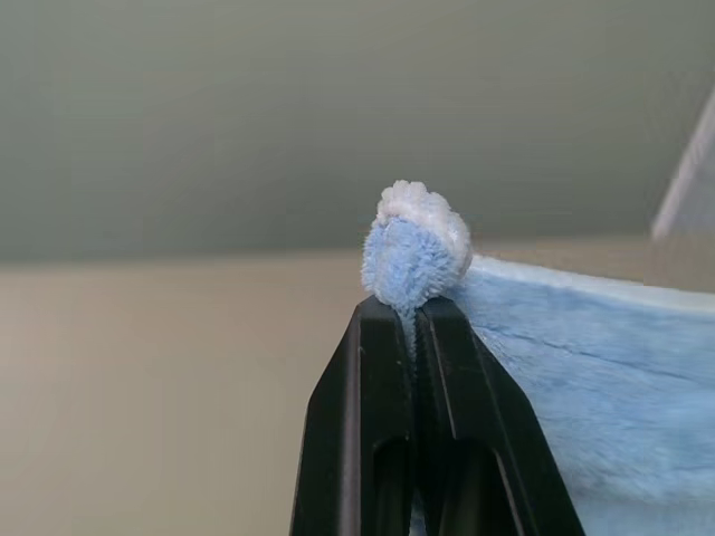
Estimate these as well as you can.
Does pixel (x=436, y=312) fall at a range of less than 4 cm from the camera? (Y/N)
N
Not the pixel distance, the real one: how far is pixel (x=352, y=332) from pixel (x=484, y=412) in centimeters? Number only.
2.6
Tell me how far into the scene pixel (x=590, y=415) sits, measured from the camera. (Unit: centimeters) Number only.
9.3
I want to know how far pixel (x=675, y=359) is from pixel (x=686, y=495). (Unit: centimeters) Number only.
2.7
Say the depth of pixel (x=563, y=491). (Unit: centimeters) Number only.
5.6
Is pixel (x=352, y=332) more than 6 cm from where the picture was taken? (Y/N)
Y
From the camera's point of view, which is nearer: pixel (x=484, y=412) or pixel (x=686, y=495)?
pixel (x=484, y=412)
